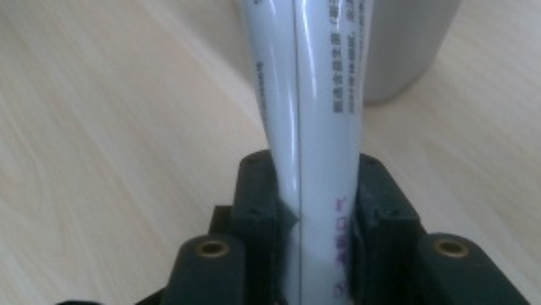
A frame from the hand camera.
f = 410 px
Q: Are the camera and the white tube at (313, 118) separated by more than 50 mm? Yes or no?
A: Yes
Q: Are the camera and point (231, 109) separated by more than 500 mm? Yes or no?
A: No
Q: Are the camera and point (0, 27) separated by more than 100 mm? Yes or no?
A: Yes
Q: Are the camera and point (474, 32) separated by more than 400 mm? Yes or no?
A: No
